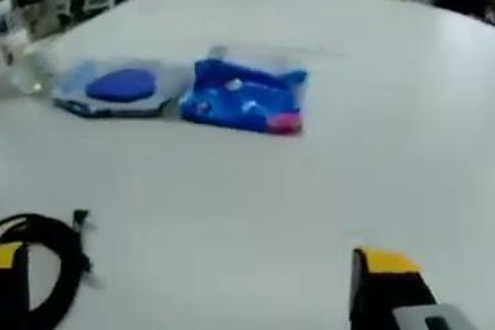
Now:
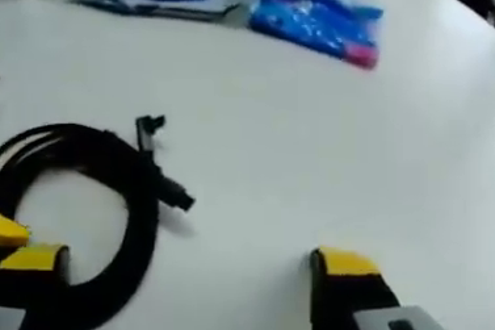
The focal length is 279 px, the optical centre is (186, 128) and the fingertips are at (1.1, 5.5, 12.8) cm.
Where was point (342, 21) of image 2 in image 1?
[269, 93]
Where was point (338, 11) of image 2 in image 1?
[267, 83]
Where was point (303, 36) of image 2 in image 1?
[228, 118]
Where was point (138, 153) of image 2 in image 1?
[72, 232]
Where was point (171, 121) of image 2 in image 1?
[100, 210]
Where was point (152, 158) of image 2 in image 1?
[80, 237]
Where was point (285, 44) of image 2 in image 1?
[213, 128]
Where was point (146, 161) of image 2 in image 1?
[75, 238]
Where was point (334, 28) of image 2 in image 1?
[259, 103]
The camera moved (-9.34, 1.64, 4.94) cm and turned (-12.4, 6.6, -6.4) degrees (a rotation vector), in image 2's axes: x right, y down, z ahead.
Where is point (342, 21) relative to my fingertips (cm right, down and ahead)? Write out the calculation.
Match in image 1: (269, 93)
Lens distortion: too large to triangulate
Depth by eye ~ 23.3 cm
Right of the camera ~ 15.6 cm
Down from the camera ~ -10.7 cm
Offset = (right, down, depth) - fingertips = (15.6, -10.7, 23.3) - (1.1, 5.5, 12.8) = (14.5, -16.2, 10.5) cm
Between the fingers? no
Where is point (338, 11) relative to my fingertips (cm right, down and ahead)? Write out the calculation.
Match in image 1: (267, 83)
Lens distortion: too large to triangulate
Depth by eye ~ 23.8 cm
Right of the camera ~ 15.6 cm
Down from the camera ~ -12.0 cm
Offset = (right, down, depth) - fingertips = (15.6, -12.0, 23.8) - (1.1, 5.5, 12.8) = (14.5, -17.5, 11.0) cm
Between the fingers? no
